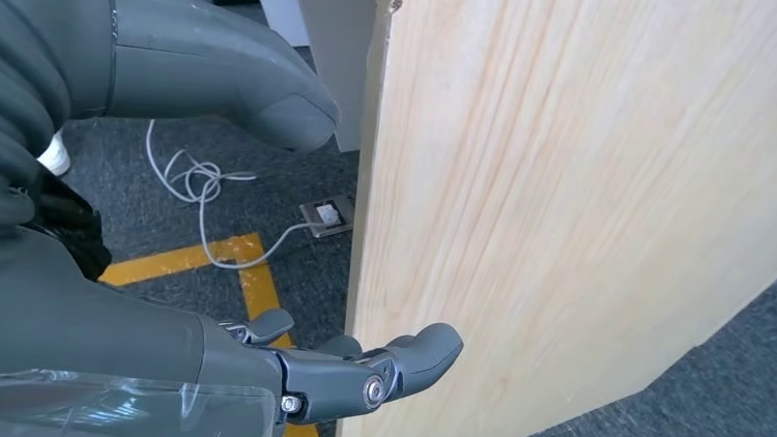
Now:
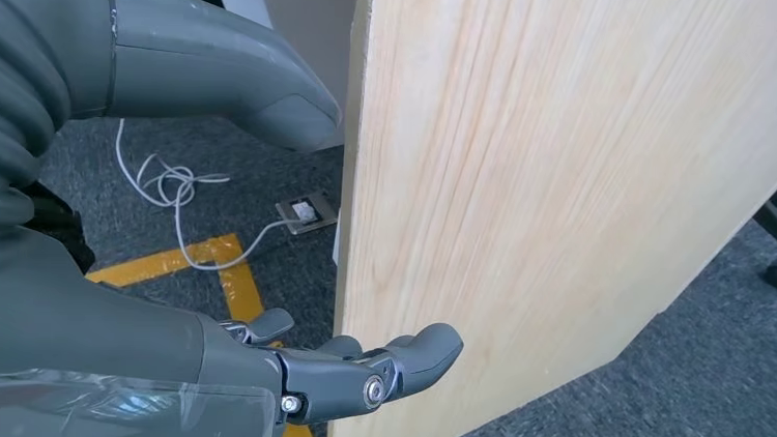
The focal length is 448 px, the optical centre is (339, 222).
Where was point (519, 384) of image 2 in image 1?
[538, 411]
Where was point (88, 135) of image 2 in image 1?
[122, 127]
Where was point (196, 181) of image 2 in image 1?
[223, 178]
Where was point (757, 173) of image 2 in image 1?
out of view
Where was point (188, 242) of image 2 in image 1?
[210, 239]
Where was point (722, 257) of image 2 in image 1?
[772, 288]
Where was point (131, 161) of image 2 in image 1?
[160, 155]
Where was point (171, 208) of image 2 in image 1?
[196, 204]
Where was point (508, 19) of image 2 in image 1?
[543, 46]
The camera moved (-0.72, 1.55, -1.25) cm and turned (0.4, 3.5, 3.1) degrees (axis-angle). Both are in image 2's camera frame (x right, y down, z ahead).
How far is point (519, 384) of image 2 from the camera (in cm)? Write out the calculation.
Match in image 1: (538, 411)
Lens distortion: small
With the camera's turn undone = (538, 411) rotated by (-0.4, -3.5, -3.1) degrees = (516, 400)
Shift in y = 400 - 384 = 16 px
Pixels from centre = 400 - 222 = 178 px
Depth = (focal length * move down - pixels from centre * move ahead) / shift = (448 * 1.55 - 178 * (-1.25)) / 16 = (694.4 - (-222.5)) / 16 = 916.9 / 16 = 57.3 cm
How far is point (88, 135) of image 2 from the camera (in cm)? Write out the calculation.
Match in image 1: (122, 127)
Lens distortion: small
With the camera's turn undone = (122, 127) rotated by (-0.4, -3.5, -3.1) degrees = (83, 140)
Shift in x = 83 - 88 = -5 px, too small to triangulate
Depth ~ 116.0 cm
